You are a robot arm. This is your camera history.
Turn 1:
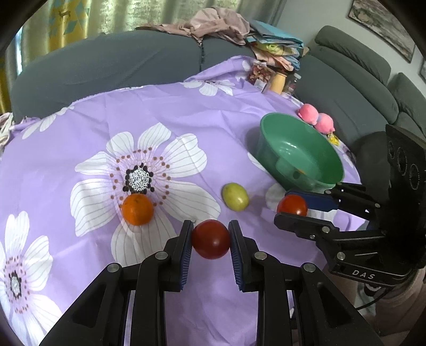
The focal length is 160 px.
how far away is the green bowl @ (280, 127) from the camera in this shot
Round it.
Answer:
The camera is separated from the green bowl @ (280, 127) by 34 cm.
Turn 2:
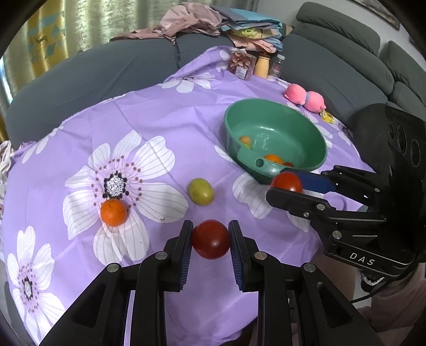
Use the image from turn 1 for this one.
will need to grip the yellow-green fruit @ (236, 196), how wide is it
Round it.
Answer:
Width-wise, the yellow-green fruit @ (236, 196) comes in at 4 cm.
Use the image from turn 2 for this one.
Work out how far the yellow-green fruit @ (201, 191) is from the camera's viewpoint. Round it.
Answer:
The camera's distance to the yellow-green fruit @ (201, 191) comes out to 23 cm.
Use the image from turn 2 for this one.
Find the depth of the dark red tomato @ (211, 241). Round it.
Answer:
From the lens, the dark red tomato @ (211, 241) is about 10 cm away.
